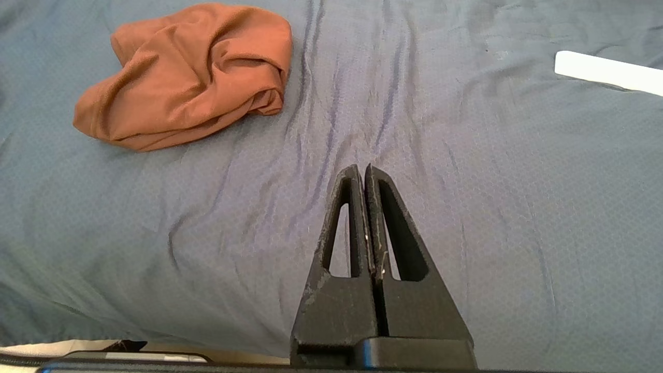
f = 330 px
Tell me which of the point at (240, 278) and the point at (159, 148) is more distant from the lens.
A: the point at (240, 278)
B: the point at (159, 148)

B

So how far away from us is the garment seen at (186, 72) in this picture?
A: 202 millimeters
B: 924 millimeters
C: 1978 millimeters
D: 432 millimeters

D

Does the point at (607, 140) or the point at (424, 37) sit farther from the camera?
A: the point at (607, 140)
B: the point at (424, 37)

B

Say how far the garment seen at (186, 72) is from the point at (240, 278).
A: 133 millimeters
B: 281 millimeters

B

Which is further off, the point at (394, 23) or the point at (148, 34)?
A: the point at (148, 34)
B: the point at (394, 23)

B

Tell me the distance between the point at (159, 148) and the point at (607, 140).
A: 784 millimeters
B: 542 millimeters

B

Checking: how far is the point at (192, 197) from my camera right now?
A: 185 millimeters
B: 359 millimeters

B

